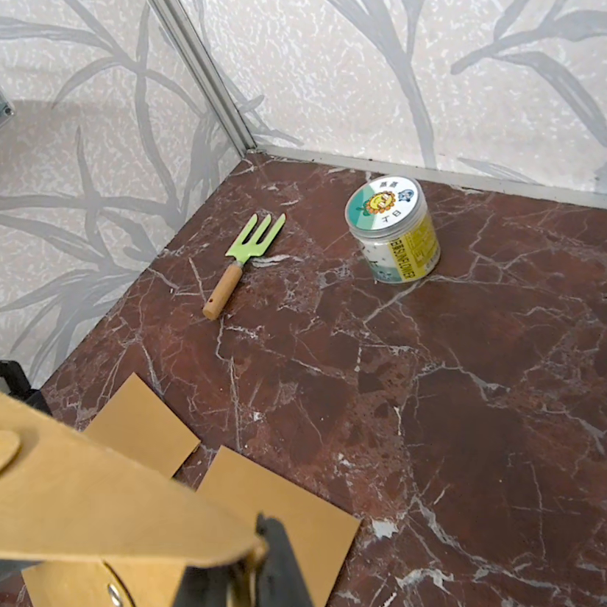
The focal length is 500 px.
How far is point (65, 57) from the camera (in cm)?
75.7
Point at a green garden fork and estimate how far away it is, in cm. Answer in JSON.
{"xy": [250, 245], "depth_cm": 73.5}
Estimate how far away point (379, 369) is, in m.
0.51
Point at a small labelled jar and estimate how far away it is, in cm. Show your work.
Pixel: (388, 211)
Edges: (357, 241), (430, 218)
Apparent span = √((430 − 357)² + (241 − 218)²) = 77 px
Actual span ≈ 7.7 cm
Depth = focal length × actual span / apparent span = 500 × 7.7 / 77 = 50.0 cm
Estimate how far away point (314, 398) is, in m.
0.53
